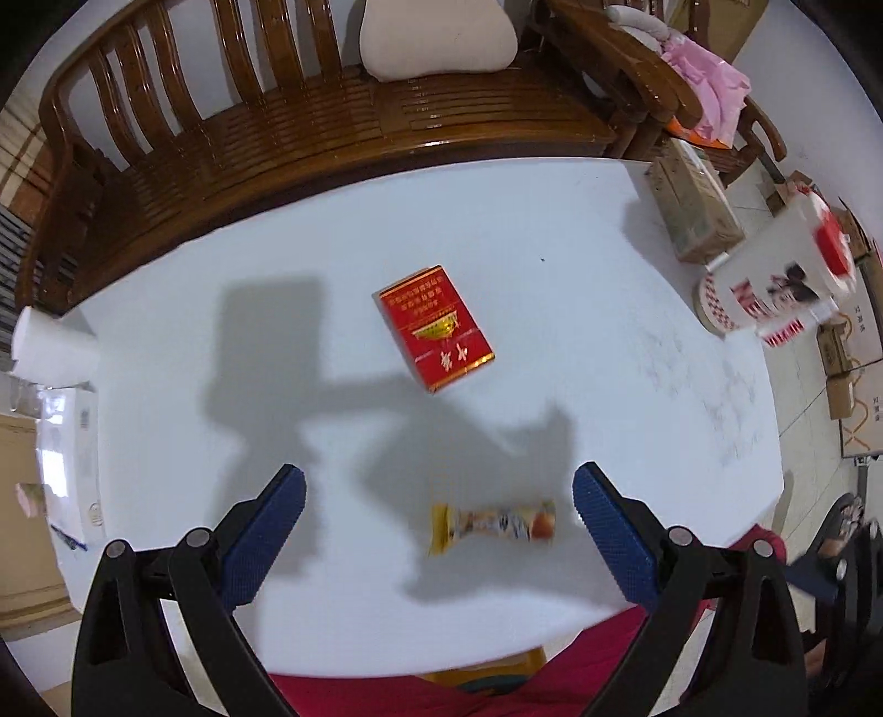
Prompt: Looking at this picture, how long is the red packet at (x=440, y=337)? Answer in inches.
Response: 3.5 in

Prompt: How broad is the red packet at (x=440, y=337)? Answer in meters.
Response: 0.057 m

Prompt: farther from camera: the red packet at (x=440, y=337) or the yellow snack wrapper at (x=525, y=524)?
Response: the red packet

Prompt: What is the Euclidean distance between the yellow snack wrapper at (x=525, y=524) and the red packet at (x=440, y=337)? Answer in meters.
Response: 0.151 m

